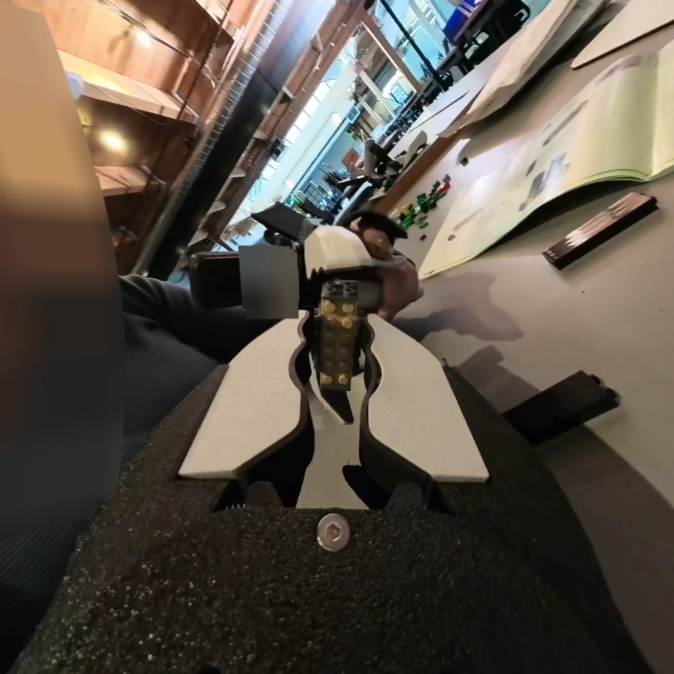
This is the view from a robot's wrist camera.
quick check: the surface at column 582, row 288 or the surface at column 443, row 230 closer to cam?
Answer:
The surface at column 582, row 288
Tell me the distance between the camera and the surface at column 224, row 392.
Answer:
83 millimeters
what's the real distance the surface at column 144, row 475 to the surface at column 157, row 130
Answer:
5686 millimeters
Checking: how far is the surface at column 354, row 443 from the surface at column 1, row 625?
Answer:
245 millimeters
